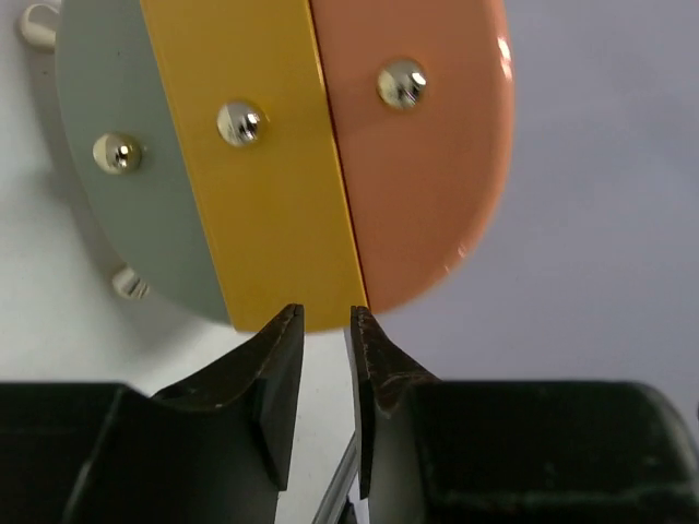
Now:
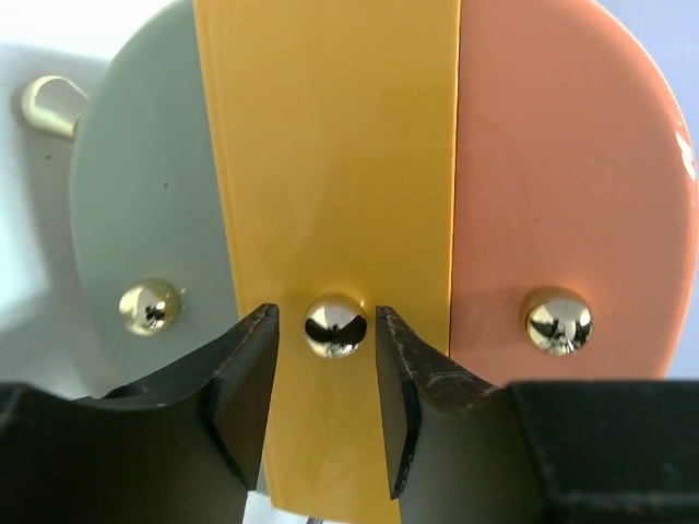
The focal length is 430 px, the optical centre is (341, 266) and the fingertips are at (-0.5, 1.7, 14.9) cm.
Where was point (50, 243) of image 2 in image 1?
[50, 136]
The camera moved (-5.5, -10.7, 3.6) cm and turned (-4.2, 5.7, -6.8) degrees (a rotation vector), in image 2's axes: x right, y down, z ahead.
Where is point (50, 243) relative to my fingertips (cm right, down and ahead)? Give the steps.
Match in image 1: (50, 136)
Lens distortion: small
With the camera's turn undone = (50, 136) rotated by (4.2, -5.7, 6.8) degrees = (-5, 49)
Parallax in y = 49 − 243 = -194 px
Pixels from centre = 49 − 266 = -217 px
Depth = (focal length × move down − pixels from centre × move ahead) ÷ parallax = (430 × (-10.7) − (-217) × 3.6) ÷ (-194) = (-4601 − (-781.2)) ÷ (-194) = -3819.8 ÷ (-194) = 19.7 cm
Right of the camera ≈ -13.5 cm
Down from the camera ≈ -1.0 cm
From the fingertips = (right, down, depth) − fingertips = (-13.5, -1.0, 19.7) − (-0.5, 1.7, 14.9) = (-13.0, -2.7, 4.8) cm
Would closing now pinch that exact spot? no
